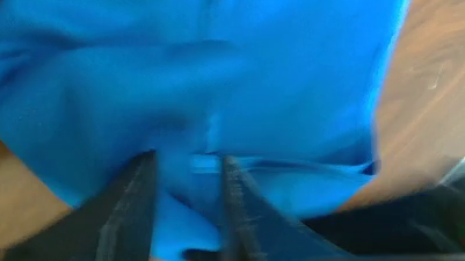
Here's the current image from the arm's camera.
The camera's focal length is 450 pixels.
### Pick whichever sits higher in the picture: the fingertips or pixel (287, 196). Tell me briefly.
In the picture, the fingertips appear higher than pixel (287, 196).

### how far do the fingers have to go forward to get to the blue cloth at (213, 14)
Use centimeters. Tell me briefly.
6.1 cm from the fingertips.

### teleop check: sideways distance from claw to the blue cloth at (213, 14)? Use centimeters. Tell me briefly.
Approximately 0.9 cm right.

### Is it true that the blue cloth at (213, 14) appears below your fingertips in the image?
No.

